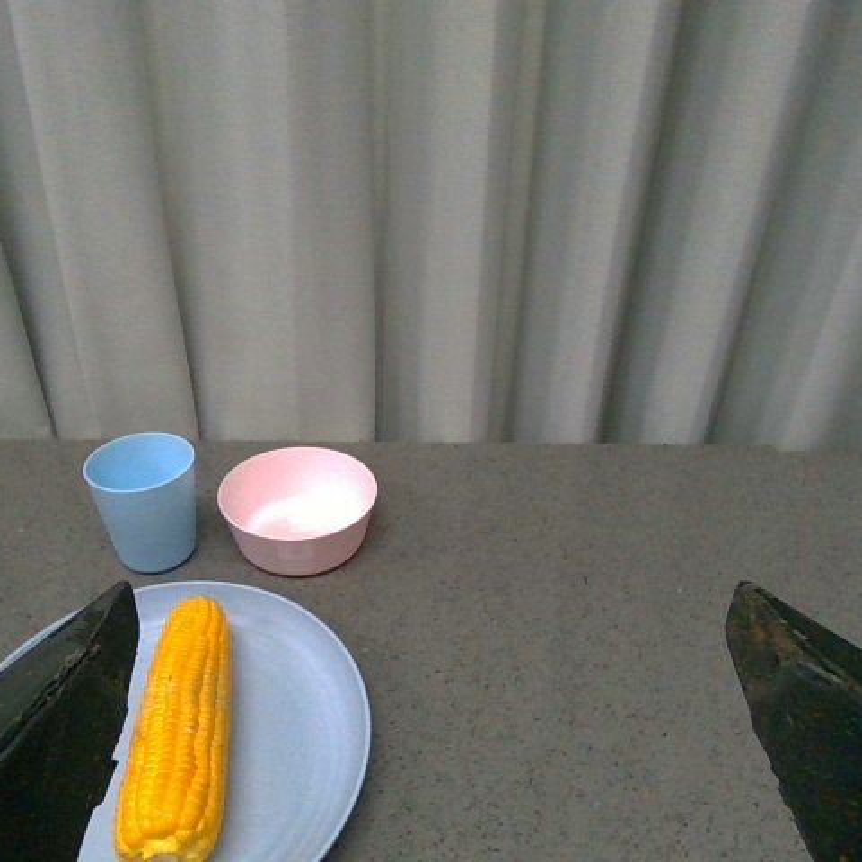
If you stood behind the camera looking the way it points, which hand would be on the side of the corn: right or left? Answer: left
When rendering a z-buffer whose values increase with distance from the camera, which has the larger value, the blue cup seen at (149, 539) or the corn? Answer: the blue cup
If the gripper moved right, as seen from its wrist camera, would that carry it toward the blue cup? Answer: no
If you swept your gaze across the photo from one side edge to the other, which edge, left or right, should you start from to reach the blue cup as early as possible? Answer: left
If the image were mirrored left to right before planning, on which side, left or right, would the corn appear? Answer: right
